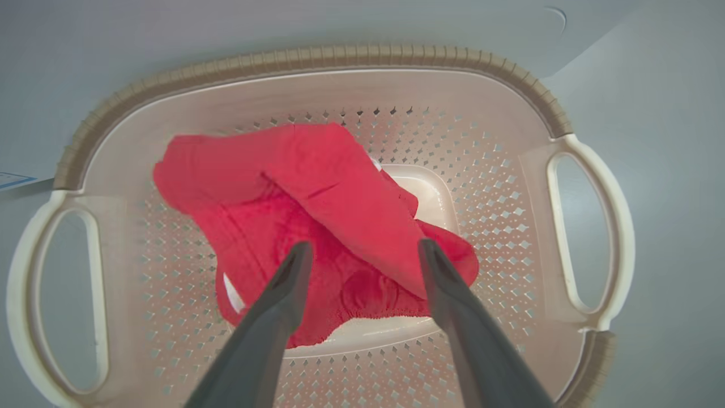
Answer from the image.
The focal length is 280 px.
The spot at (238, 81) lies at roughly 0.17 meters from the camera.
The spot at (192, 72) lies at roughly 0.16 meters from the camera.
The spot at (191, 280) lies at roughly 0.23 meters from the camera.
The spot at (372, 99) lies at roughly 0.20 meters from the camera.
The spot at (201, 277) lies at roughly 0.23 meters from the camera.
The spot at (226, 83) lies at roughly 0.17 meters from the camera.
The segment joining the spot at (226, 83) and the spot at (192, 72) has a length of 0.02 meters.
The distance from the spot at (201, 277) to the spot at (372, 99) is 0.20 meters.
